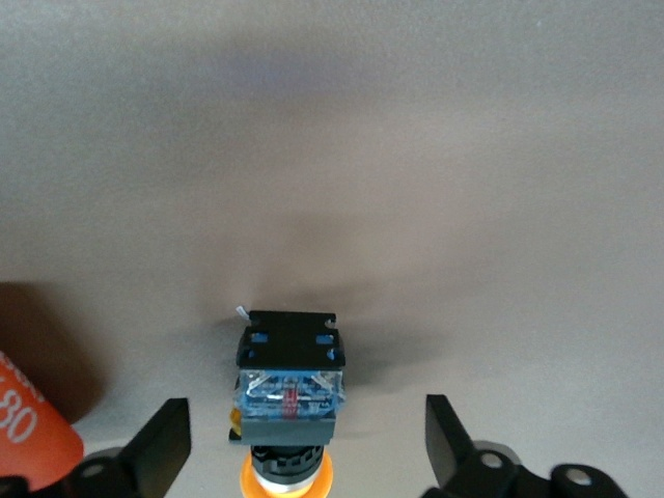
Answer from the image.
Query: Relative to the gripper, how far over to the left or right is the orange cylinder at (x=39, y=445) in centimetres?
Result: 9.3 left
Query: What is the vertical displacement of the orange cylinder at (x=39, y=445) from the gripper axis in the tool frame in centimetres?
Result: 0.3 down
